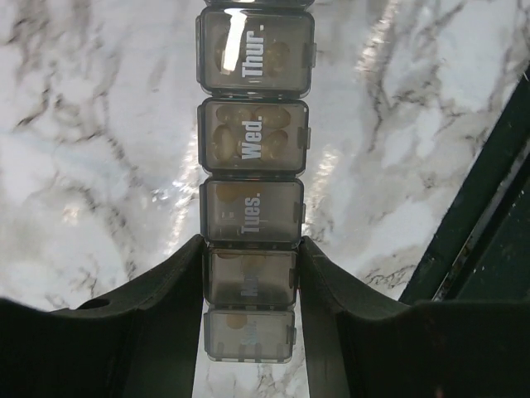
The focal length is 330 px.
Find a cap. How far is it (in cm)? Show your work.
Location: (258, 137)
Edges: (200, 136), (309, 139)
Size in pixels = sqrt((309 - 200)**2 + (139 - 136)**2) = 109 px
Physical size ~ 3.7 cm
Distance from the camera = focal length * physical size / size in pixels = 330 * 3.7 / 109 = 11.2 cm
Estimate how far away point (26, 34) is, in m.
0.158
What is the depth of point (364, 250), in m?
0.202
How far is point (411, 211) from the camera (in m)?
0.194
